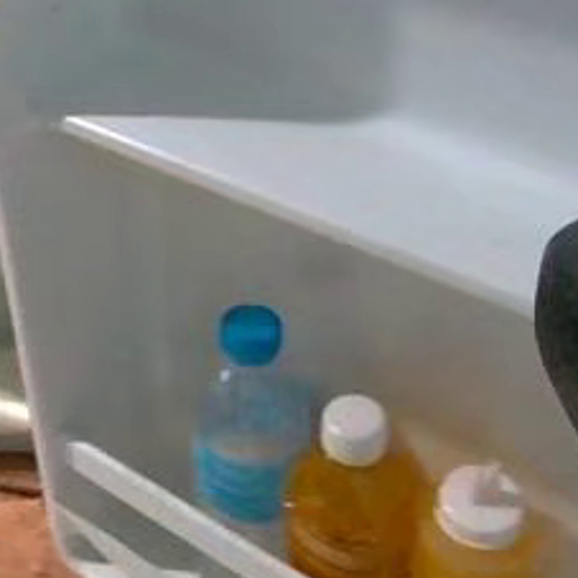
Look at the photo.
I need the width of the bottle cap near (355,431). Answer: Roughly 3.1 cm.
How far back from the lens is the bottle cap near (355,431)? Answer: Close to 48.8 cm.
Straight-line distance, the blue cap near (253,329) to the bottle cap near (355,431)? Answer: About 6.9 cm.
